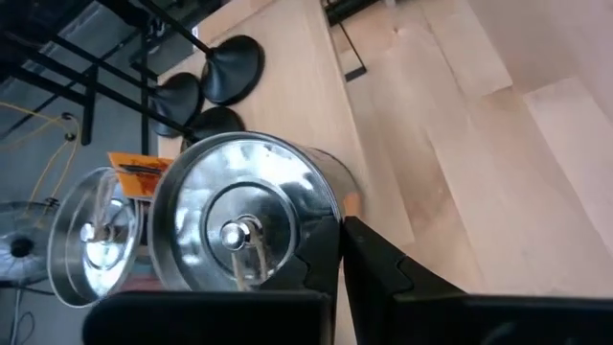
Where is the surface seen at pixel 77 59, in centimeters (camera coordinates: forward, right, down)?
(280.7, -212.7, -106.0)

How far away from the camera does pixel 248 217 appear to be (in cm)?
11.9

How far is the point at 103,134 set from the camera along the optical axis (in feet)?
7.656

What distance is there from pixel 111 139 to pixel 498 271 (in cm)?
259.4

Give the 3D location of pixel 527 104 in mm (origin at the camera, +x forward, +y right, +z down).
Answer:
(297, 211, -69)

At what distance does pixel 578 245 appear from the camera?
0.831 ft

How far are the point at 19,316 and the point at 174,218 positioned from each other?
304.7cm

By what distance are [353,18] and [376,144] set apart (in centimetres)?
18.7

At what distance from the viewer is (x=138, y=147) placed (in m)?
2.085

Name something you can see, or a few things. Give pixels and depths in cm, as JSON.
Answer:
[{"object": "silver tin", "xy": [239, 225], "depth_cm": 11.4}]

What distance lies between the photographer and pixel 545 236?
10.43 inches

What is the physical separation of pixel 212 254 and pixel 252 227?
0.025 meters

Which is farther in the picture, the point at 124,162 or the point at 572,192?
the point at 572,192

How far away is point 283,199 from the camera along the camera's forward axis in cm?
11.7

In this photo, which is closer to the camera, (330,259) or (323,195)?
(330,259)

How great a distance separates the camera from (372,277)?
0.068 metres

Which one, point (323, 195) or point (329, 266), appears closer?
point (329, 266)

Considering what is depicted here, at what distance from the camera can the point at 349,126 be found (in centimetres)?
21.2
